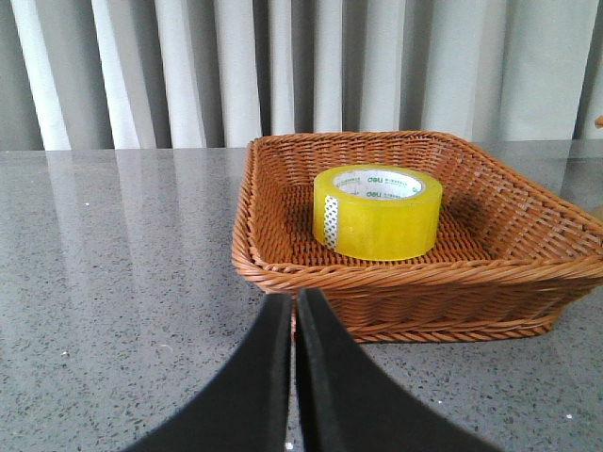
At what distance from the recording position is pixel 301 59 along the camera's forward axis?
0.743 metres

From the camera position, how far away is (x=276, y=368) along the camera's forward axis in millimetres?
77

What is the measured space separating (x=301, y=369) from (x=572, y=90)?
0.812 metres

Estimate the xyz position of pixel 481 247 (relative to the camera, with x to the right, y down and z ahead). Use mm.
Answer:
(157, 37, 406)

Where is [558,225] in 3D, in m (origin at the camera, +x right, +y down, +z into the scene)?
(0.185, 0.015, 0.336)

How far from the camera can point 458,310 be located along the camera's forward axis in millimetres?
289

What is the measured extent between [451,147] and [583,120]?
16.22 inches

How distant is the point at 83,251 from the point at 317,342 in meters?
0.394

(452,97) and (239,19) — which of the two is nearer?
(239,19)

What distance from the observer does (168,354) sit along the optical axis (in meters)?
0.293

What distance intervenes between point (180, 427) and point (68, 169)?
2.227ft

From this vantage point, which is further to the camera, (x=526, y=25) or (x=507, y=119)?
(x=507, y=119)

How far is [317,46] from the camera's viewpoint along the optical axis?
723mm

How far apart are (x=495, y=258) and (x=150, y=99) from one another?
1.914 feet

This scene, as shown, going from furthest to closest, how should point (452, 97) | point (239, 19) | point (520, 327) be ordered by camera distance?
point (452, 97), point (239, 19), point (520, 327)

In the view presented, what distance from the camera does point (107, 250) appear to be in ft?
1.393

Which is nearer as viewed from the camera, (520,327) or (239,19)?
(520,327)

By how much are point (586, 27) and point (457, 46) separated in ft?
0.634

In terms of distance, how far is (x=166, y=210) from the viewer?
51.3 centimetres

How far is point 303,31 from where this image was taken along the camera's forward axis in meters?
0.730

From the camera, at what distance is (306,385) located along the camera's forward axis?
8.5 cm

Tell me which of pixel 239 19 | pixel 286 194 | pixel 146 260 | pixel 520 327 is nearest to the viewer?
pixel 520 327

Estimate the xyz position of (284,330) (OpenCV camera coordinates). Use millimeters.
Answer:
(-4, 25, 92)
